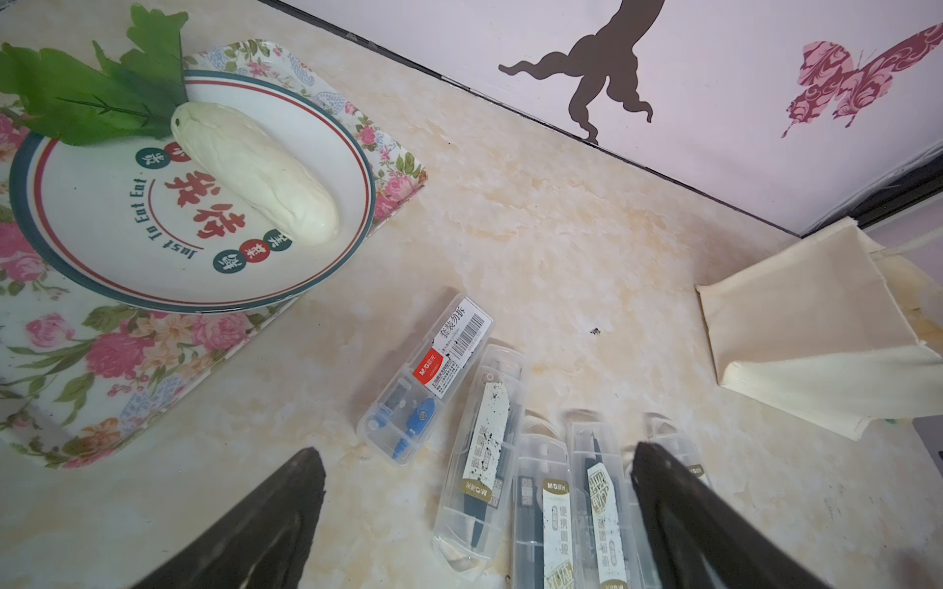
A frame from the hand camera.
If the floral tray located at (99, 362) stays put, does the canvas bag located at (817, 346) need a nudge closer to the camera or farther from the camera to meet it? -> Closer
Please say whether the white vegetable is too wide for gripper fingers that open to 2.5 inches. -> Nope
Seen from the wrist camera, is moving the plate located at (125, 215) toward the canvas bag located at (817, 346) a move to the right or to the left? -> Right
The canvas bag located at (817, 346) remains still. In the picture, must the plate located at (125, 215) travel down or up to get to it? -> Down
